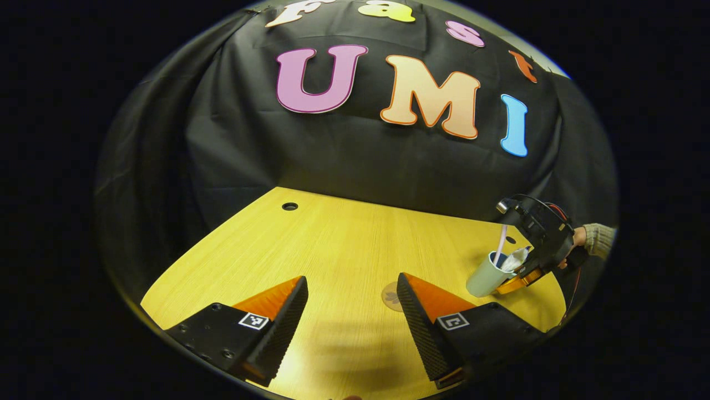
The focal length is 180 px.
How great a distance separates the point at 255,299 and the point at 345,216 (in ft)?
1.458

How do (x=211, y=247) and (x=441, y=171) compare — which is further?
(x=441, y=171)

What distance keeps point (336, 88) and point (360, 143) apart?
0.690 ft

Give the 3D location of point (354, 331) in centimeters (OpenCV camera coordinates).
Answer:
(-0.3, 21.4, 20.3)

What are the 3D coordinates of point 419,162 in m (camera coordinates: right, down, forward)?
(0.199, -0.153, 0.519)

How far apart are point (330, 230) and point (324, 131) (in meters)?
0.335

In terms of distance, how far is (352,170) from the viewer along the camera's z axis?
0.565 metres

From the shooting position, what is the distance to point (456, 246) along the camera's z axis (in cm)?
43.7

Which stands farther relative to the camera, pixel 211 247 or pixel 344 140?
pixel 344 140

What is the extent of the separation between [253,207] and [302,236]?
0.754 ft

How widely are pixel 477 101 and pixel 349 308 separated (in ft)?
2.345

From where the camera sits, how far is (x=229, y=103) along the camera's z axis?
41.1cm

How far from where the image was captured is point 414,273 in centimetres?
33.7

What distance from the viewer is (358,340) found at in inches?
7.39

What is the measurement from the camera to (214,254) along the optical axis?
0.283 metres

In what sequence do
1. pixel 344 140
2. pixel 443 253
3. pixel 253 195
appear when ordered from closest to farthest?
1. pixel 443 253
2. pixel 344 140
3. pixel 253 195

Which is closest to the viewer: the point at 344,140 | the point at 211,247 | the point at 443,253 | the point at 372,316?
the point at 372,316

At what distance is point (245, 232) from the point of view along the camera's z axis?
380 mm

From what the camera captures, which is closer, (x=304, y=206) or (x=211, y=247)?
(x=211, y=247)

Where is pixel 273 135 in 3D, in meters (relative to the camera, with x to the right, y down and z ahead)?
(-0.282, -0.270, 0.513)

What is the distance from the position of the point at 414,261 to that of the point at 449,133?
1.416 feet

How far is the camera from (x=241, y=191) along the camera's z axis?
59.5cm

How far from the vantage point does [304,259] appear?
13.30 inches
